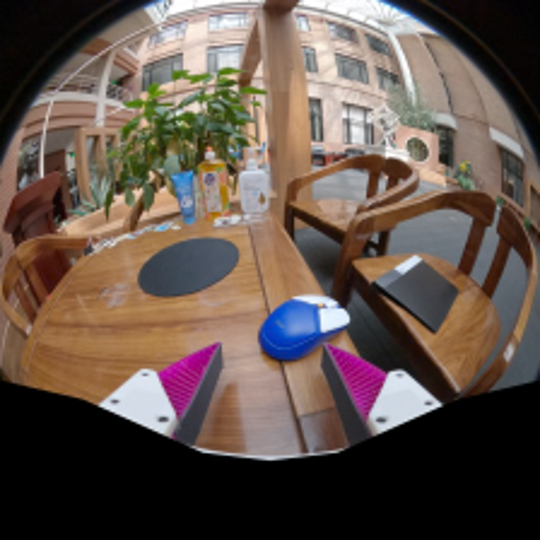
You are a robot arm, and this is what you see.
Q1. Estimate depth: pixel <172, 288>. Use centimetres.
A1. 33 cm

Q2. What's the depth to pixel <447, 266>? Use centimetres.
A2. 63 cm

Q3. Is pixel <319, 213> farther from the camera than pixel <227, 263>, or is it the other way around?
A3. pixel <319, 213>

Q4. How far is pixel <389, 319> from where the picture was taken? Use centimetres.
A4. 50 cm

